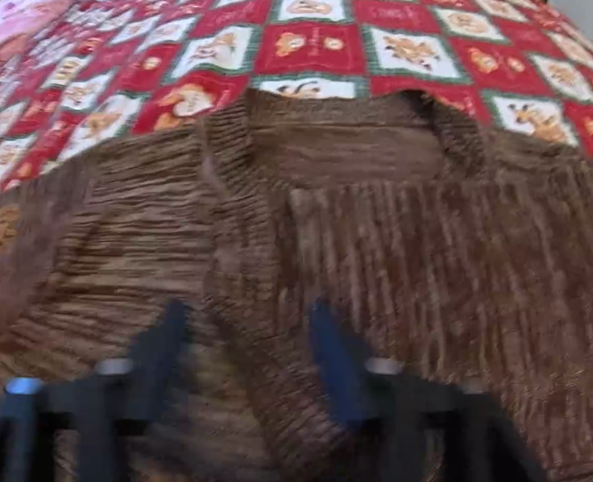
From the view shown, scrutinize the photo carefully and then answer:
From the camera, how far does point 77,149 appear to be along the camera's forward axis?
8.76 inches

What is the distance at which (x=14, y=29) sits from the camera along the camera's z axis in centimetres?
56.4

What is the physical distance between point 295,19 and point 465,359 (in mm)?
336

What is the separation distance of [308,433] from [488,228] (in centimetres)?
12.7

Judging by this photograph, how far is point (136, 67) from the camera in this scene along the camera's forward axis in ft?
0.911

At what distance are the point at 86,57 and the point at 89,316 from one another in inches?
18.18

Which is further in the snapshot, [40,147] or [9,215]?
[40,147]

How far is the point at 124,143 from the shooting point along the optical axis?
7.63 inches

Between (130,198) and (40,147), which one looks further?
(40,147)

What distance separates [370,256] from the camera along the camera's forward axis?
139 mm

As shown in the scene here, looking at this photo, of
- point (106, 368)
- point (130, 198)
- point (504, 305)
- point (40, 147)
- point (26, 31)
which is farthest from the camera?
point (26, 31)

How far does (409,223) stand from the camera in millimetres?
147

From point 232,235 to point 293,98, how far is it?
120mm

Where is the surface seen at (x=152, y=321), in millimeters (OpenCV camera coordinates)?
(-66, 39, 134)

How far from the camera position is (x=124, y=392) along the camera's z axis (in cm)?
6.2

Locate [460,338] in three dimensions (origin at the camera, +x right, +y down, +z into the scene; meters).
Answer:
(0.072, 0.042, 0.119)

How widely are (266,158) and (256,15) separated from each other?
23.7cm

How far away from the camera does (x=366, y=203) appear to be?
152 millimetres

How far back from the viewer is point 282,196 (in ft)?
0.522

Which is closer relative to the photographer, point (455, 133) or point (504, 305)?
point (504, 305)

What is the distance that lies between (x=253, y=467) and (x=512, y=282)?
0.140m

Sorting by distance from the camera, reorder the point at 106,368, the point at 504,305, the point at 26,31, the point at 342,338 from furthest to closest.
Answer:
1. the point at 26,31
2. the point at 504,305
3. the point at 342,338
4. the point at 106,368

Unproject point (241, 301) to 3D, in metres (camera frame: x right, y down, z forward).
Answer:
(-0.023, 0.027, 0.135)
